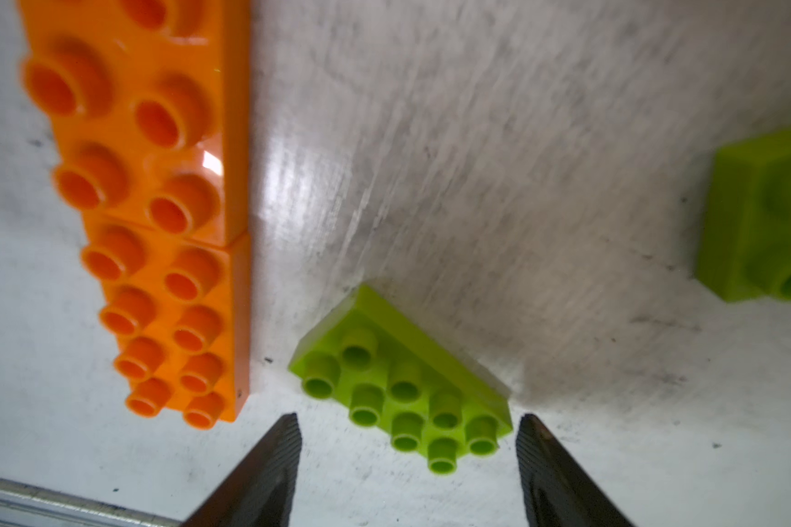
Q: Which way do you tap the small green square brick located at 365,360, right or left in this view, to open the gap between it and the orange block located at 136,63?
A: right
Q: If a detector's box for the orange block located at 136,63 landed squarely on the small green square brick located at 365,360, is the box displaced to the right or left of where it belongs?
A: right
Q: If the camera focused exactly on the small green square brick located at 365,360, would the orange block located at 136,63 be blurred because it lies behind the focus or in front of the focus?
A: in front of the focus
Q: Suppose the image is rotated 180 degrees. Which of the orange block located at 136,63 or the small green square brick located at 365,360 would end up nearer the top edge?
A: the small green square brick
